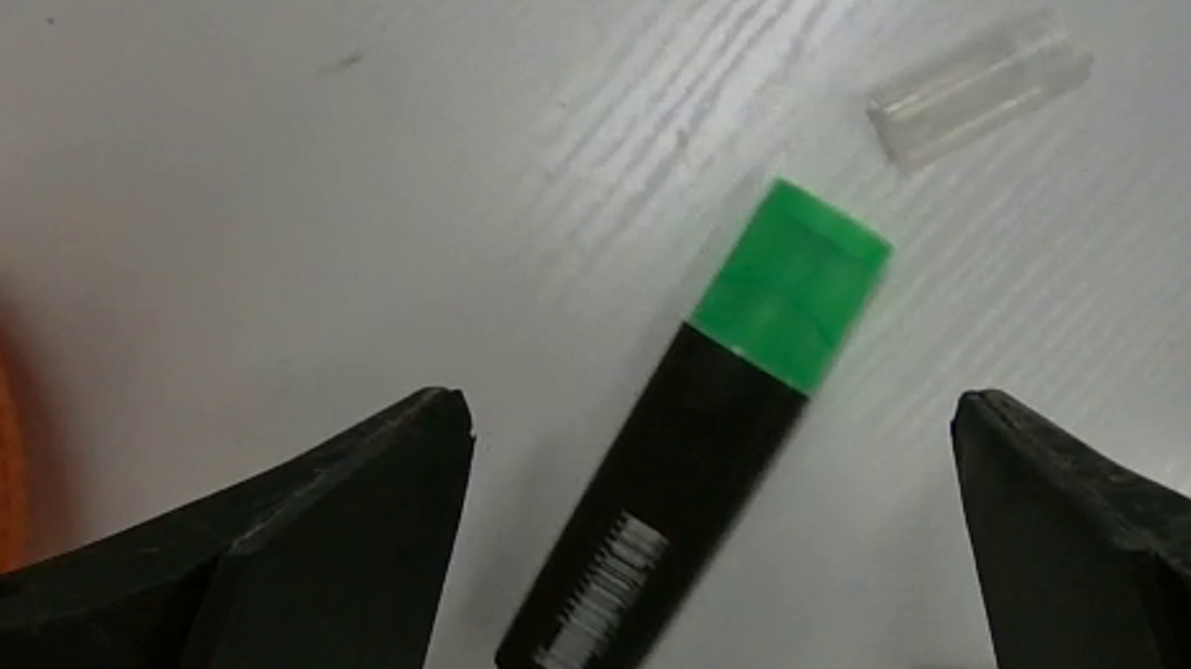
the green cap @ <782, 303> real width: 25 mm
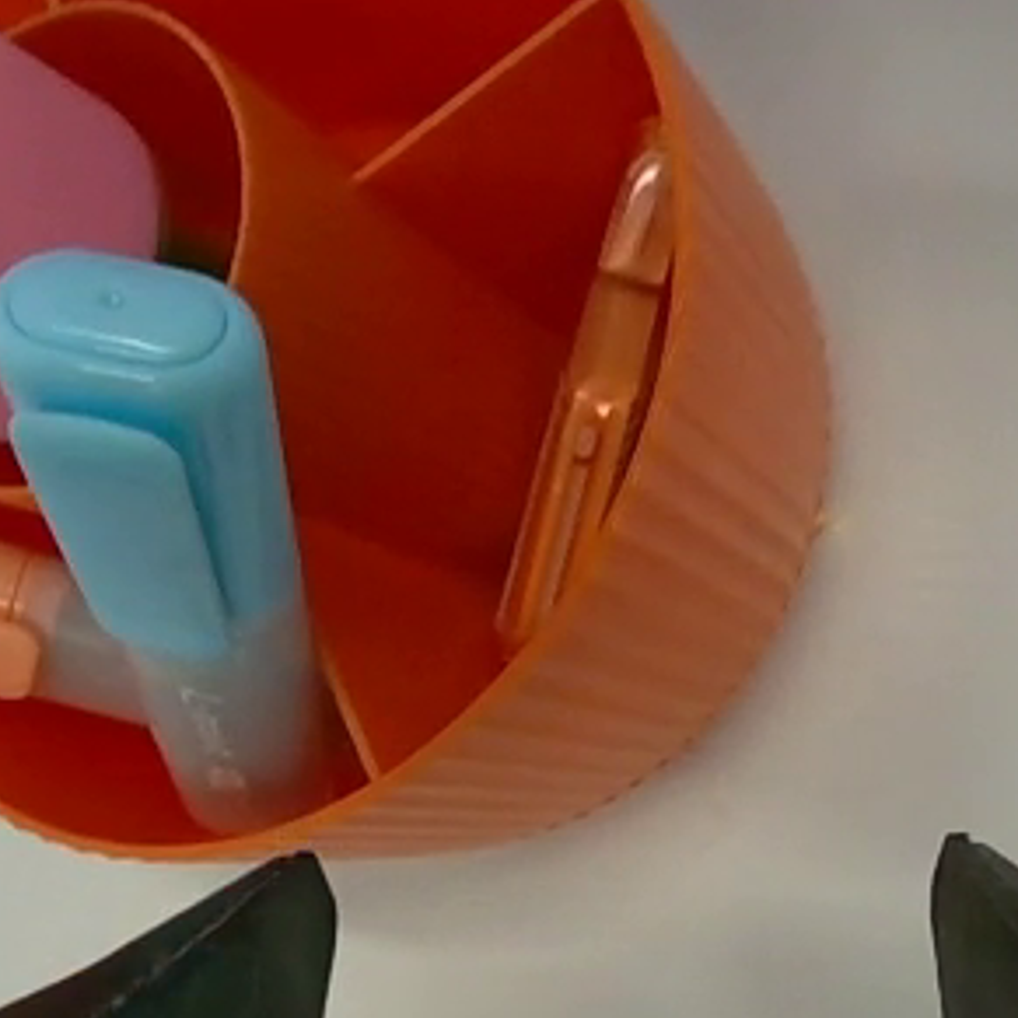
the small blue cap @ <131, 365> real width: 22 mm
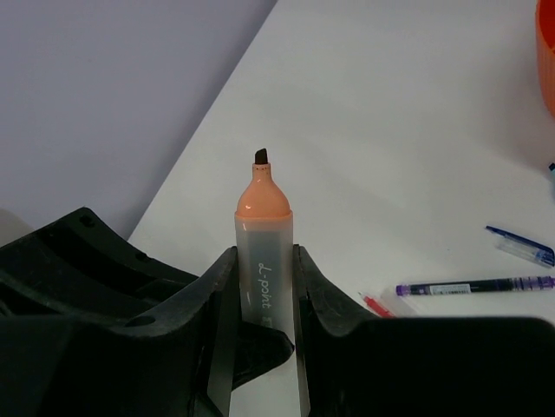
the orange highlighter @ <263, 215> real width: 23 mm
